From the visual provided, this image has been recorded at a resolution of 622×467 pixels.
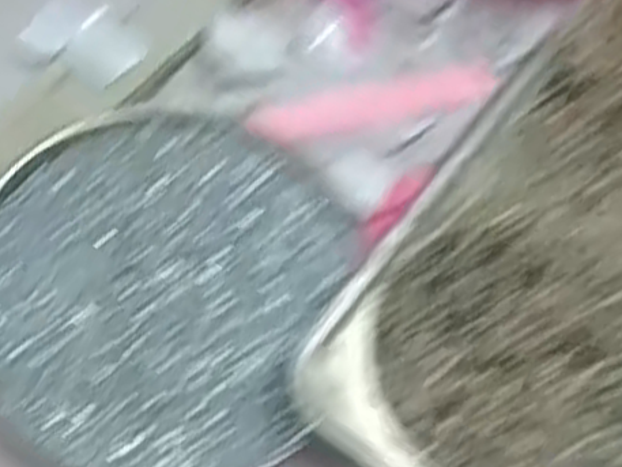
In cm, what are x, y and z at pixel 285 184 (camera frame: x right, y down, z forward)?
(-1.0, -1.7, 37.8)

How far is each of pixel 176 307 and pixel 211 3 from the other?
0.133 meters

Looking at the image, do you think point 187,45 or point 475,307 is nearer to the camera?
point 475,307

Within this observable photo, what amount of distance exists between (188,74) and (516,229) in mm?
142

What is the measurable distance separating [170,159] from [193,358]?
72mm

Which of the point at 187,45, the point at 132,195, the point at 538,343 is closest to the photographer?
the point at 538,343

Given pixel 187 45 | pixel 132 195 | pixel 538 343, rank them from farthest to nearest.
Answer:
pixel 187 45 > pixel 132 195 > pixel 538 343

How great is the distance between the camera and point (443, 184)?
1.197 feet

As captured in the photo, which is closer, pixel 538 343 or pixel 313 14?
pixel 538 343

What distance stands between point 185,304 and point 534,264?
0.364 feet

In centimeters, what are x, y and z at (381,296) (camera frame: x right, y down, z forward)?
(2.1, 2.0, 33.9)

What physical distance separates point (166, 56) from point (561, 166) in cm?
15.1

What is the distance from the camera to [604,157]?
36.4 cm

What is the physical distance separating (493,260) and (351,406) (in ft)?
0.213

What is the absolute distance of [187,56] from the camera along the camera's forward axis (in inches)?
16.50

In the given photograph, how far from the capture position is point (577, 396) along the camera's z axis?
32.9 centimetres

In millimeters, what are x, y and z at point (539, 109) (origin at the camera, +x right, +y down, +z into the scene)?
(74, -40, 378)

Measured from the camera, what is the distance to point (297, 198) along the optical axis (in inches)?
14.78

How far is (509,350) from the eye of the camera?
0.332 m

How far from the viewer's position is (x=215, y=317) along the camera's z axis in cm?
36.0

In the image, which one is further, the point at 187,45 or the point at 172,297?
the point at 187,45

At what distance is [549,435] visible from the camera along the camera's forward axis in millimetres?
326

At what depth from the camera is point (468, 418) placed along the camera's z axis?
326 millimetres
